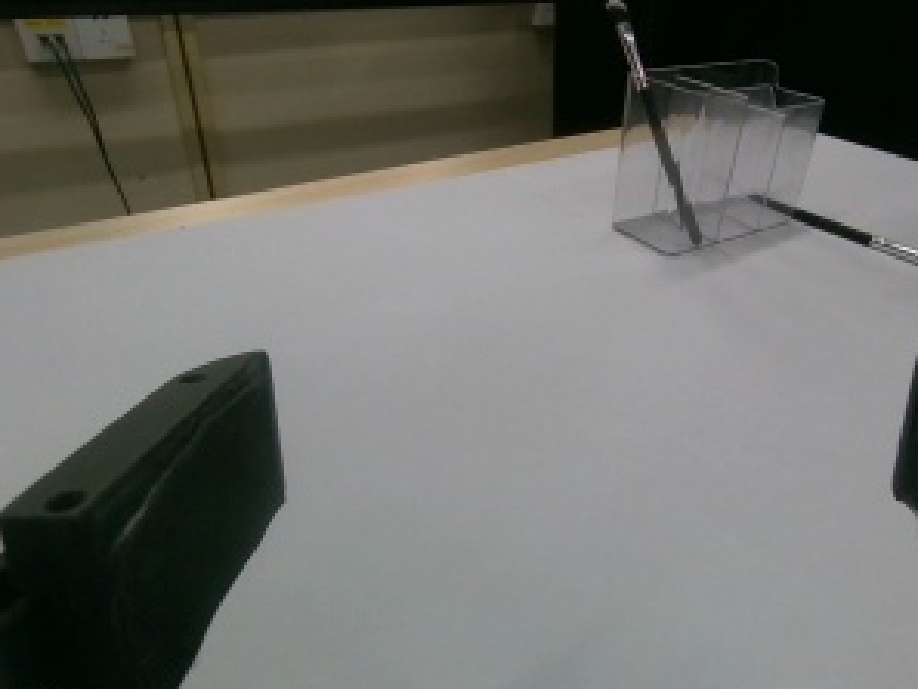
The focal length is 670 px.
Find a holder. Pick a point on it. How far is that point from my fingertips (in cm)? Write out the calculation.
Where the fingertips would meet: at (577, 379), depth: about 11.4 cm
Holder: at (740, 125), depth: about 39.3 cm
Ahead = object depth - fingertip depth = 39.3 - 11.4 = 27.9 cm
Right of the fingertips: about 11.9 cm
Down from the fingertips: about -13.1 cm
Total distance = sqrt(ahead^2 + right^2 + down^2) = sqrt(27.9^2 + 11.9^2 + (-13.1)^2) = 33.0 cm
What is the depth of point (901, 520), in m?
0.24
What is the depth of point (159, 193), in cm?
138.3
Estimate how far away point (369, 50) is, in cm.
150.0
